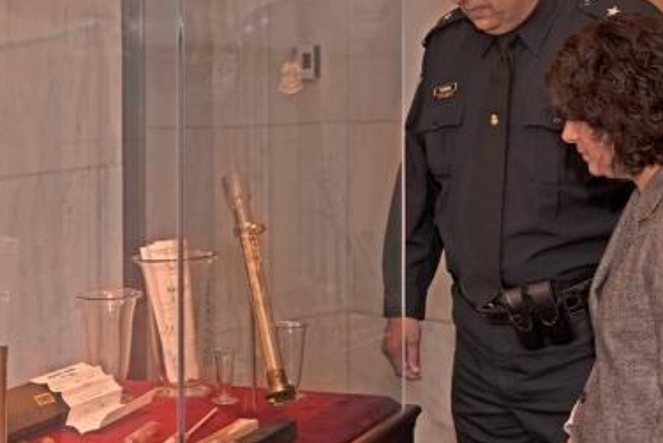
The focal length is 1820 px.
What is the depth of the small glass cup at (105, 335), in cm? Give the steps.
Edge pixels: (132, 287), (117, 381)
True size ~ 14.8 cm
Size in pixels = sqrt((132 - 117)**2 + (381 - 287)**2) = 95 px
Depth = focal length * true size / size in pixels = 1820 * 14.8 / 95 = 283.5 cm
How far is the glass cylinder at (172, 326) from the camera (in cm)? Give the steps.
Edge pixels: (181, 239), (172, 394)
True size ~ 23.3 cm
Size in pixels = sqrt((181 - 172)**2 + (394 - 239)**2) = 155 px
Depth = focal length * true size / size in pixels = 1820 * 23.3 / 155 = 273.6 cm
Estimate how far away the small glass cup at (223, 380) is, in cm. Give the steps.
Edge pixels: (225, 347), (225, 406)
True size ~ 9.6 cm
Size in pixels = 406 - 347 = 59 px
Depth = focal length * true size / size in pixels = 1820 * 9.6 / 59 = 296.1 cm
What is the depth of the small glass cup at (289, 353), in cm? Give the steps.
Edge pixels: (292, 319), (292, 396)
True size ~ 13.7 cm
Size in pixels = 396 - 319 = 77 px
Depth = focal length * true size / size in pixels = 1820 * 13.7 / 77 = 323.8 cm
